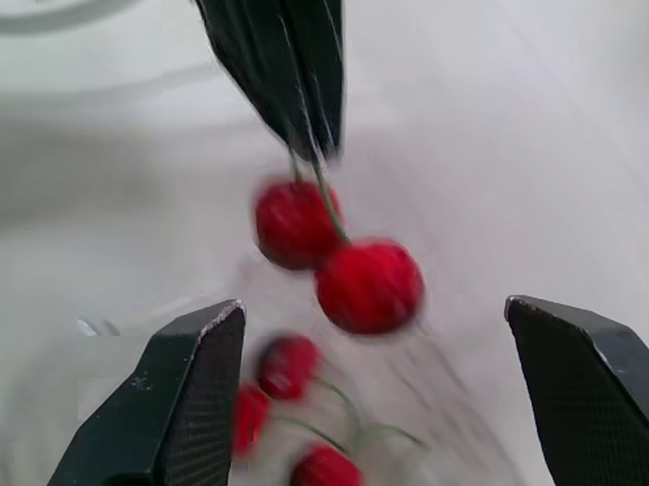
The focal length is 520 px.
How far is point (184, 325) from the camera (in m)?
0.083
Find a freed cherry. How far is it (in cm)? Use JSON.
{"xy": [288, 364], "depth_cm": 23.4}
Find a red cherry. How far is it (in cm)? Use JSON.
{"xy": [371, 286], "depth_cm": 12.4}
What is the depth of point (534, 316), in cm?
9.2
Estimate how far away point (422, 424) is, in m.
0.243
